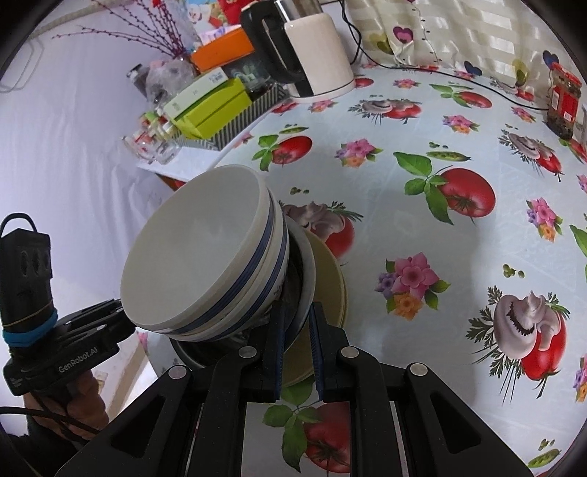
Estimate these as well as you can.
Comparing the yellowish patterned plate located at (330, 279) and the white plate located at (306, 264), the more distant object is the yellowish patterned plate.
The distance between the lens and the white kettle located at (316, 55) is 287 mm.
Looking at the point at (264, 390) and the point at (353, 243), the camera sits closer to the point at (264, 390).
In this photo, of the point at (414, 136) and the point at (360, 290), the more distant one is the point at (414, 136).
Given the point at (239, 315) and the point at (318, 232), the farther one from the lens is the point at (318, 232).
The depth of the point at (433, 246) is 168 mm.
